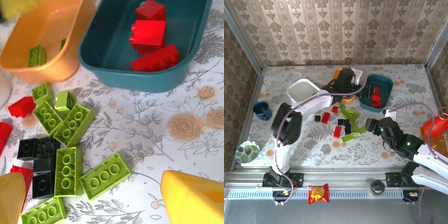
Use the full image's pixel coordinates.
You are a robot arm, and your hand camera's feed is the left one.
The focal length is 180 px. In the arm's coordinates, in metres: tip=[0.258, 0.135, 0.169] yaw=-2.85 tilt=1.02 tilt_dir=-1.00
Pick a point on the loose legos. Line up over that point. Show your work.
Loose legos: at (73, 123)
Where the gripper would land: (145, 199)
Offset right in the image ≈ -0.088 m
Offset up in the image ≈ 0.109 m
Image right, in the arm's axes = (cos(yaw), sin(yaw)) = (cos(-2.85), sin(-2.85)) = (-0.958, -0.287)
Image up, in the arm's axes = (-sin(yaw), cos(yaw)) = (0.287, -0.958)
Move = offset right * image right + offset up * image up = -0.088 * (-0.958, -0.287) + 0.109 * (0.287, -0.958) = (0.116, -0.079) m
New position = tip + move = (0.258, 0.135) + (0.116, -0.079) = (0.374, 0.056) m
Length of the move = sqrt(0.116^2 + (-0.079)^2) = 0.140 m
Lined up before moving (within 0.02 m)? 0.140 >= 0.02, so no
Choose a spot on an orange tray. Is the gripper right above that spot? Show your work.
Orange tray: at (56, 27)
Where the gripper would land: (145, 199)
Offset right in the image ≈ -0.144 m
Offset up in the image ≈ 0.377 m
Image right, in the arm's axes = (cos(yaw), sin(yaw)) = (cos(-2.85), sin(-2.85)) = (-0.958, -0.287)
Image up, in the arm's axes = (-sin(yaw), cos(yaw)) = (0.287, -0.958)
Move = offset right * image right + offset up * image up = -0.144 * (-0.958, -0.287) + 0.377 * (0.287, -0.958) = (0.246, -0.320) m
New position = tip + move = (0.258, 0.135) + (0.246, -0.320) = (0.504, -0.185) m
Length of the move = sqrt(0.246^2 + (-0.320)^2) = 0.404 m
Lined up (within 0.02 m)? 0.404 >= 0.02, so no
